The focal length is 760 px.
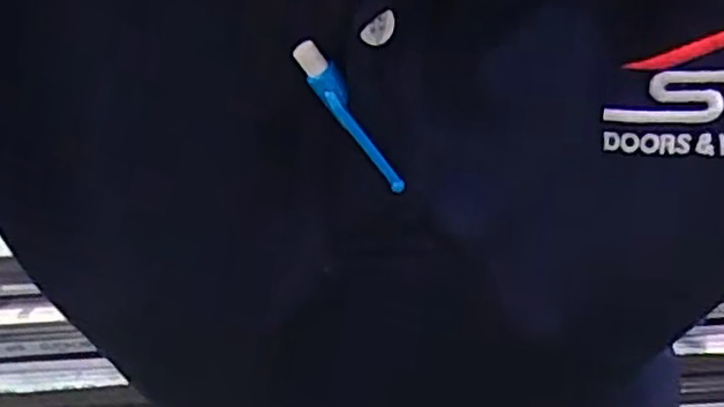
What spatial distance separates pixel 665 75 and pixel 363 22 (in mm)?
92

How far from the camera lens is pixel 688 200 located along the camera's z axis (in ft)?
0.853

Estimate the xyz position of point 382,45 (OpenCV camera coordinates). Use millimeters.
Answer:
(6, -46, 222)

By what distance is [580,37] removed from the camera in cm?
22.9

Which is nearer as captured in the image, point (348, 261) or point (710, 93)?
point (710, 93)

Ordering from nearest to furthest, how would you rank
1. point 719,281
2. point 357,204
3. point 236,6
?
point 236,6 → point 357,204 → point 719,281

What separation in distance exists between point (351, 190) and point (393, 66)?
41mm

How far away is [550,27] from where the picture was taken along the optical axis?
0.228 metres

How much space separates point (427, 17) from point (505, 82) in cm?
3.1

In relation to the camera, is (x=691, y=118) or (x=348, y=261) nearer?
(x=691, y=118)

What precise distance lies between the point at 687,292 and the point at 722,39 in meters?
0.097

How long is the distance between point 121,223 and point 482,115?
12.6cm

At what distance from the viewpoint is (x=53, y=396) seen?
4.874ft

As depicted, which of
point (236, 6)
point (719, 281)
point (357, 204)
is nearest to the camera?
point (236, 6)

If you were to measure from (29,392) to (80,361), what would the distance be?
11.0cm

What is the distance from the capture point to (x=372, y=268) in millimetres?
259

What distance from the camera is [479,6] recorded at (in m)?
0.224

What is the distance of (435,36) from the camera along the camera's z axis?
224 mm

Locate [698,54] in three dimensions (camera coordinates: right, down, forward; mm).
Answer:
(99, -44, 225)

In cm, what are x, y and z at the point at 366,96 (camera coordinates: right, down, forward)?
(0.1, -3.1, 22.3)

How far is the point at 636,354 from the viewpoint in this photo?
0.291 meters

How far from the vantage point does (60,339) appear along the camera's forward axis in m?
1.802

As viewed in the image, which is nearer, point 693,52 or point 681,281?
point 693,52
